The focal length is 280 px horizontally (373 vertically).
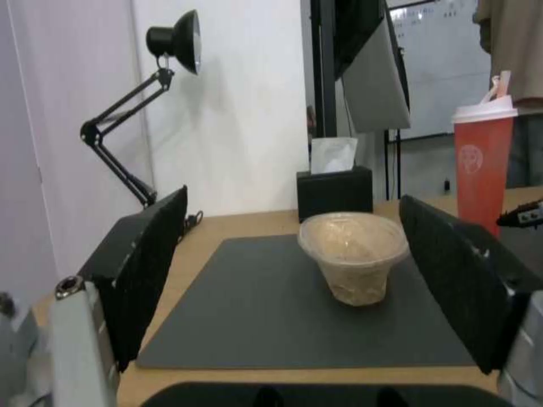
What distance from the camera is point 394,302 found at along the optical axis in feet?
1.205

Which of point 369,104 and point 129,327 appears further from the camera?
point 369,104

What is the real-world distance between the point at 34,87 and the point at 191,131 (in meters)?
0.557

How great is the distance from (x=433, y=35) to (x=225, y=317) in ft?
8.853

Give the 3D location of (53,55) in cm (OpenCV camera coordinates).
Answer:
(-71.4, -36.8, 89.4)

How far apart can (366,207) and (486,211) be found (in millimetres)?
280

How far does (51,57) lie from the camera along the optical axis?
89.7 centimetres

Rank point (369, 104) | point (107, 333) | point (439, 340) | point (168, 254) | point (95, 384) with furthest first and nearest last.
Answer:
point (369, 104)
point (439, 340)
point (168, 254)
point (107, 333)
point (95, 384)

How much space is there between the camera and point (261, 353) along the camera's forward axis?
319mm

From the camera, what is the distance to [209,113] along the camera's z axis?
2.869 ft

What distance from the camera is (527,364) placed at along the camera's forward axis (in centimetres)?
7.1

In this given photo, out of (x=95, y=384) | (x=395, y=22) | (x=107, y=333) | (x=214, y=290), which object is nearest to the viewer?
(x=95, y=384)

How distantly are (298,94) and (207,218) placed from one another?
0.411 m

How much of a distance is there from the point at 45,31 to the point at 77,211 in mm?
450

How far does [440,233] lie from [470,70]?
2.891 m

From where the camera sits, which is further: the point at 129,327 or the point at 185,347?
the point at 185,347

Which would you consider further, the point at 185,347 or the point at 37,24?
the point at 37,24

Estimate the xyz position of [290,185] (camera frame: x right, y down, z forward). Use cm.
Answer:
(6.4, -4.5, 87.1)

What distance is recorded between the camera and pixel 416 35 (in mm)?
2334

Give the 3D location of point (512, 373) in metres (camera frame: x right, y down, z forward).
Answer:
(0.067, 0.035, 0.075)

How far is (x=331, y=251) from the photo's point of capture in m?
0.453

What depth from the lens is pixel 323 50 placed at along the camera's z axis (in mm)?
935

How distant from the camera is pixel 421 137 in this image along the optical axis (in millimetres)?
2349
